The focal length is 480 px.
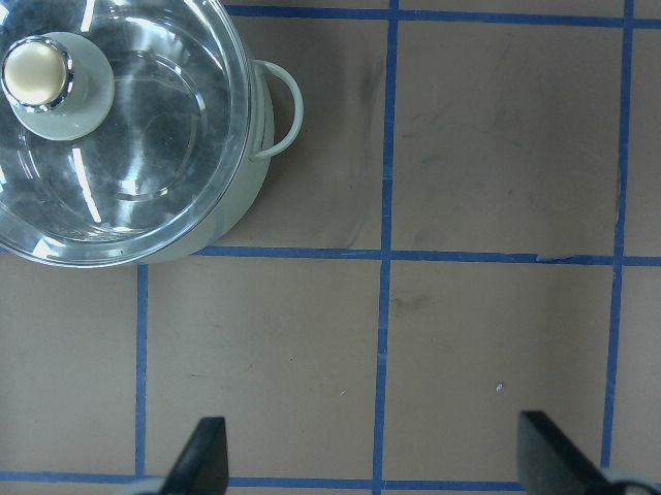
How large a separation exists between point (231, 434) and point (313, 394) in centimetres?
9.3

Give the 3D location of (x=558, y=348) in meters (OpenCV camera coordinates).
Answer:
(0.226, 0.106, 0.486)

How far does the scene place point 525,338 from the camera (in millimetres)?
485

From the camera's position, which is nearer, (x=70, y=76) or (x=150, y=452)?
(x=70, y=76)

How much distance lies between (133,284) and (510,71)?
1.414 ft

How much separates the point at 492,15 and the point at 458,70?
63 mm

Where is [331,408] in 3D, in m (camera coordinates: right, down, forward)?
(-0.006, 0.168, 0.487)

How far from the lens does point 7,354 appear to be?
1.577ft

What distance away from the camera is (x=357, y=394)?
487 mm

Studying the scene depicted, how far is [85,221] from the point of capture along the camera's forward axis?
1.231 feet

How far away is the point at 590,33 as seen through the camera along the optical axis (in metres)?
0.47

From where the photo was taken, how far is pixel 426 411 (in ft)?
1.60

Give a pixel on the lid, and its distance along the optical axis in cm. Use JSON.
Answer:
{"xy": [156, 154], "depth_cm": 37.5}

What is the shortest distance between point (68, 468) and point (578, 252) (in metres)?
0.57

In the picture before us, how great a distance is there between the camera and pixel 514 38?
470 millimetres

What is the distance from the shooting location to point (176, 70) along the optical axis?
374 mm
